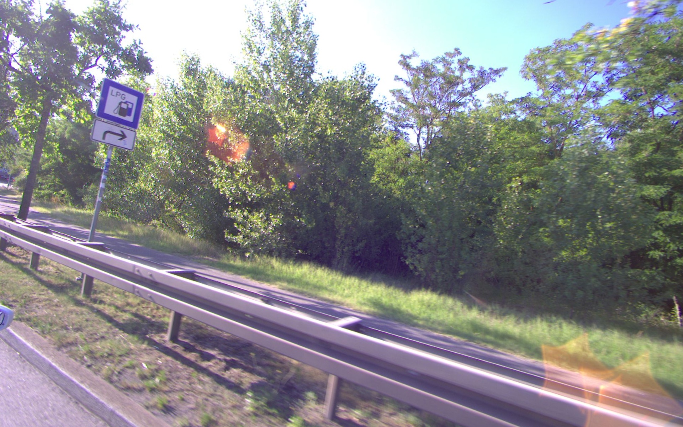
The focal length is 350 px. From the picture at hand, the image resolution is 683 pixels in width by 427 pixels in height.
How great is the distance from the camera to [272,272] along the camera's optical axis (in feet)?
28.8

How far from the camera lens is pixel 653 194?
11649 mm

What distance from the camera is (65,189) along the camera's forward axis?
115 feet

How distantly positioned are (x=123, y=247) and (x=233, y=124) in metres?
4.73

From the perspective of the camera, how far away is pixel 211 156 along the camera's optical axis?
13026mm

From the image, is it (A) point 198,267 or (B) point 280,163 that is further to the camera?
(B) point 280,163

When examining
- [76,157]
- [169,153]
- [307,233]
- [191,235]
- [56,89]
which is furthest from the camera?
[76,157]

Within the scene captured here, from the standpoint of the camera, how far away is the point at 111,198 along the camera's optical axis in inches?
809

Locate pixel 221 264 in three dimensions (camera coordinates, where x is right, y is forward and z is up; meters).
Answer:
(-3.21, 9.25, -1.06)

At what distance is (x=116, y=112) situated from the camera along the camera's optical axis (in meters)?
5.47

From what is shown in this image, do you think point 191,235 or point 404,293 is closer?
point 404,293

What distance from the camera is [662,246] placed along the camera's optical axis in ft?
40.6

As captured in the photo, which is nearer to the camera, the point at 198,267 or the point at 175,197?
the point at 198,267

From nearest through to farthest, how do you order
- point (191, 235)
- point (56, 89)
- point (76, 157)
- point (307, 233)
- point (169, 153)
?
point (56, 89)
point (307, 233)
point (191, 235)
point (169, 153)
point (76, 157)

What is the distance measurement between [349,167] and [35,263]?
7.30 m

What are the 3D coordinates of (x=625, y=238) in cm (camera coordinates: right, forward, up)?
(617, 766, -33)

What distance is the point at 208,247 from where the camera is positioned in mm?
11826

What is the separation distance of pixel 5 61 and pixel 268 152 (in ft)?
18.8

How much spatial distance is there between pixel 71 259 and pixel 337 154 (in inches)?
281

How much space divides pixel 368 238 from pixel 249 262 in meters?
4.72

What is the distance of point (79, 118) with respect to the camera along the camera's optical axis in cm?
917

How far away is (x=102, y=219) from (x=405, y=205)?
1537 centimetres

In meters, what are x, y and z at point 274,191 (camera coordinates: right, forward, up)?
(-1.93, 9.95, 0.85)
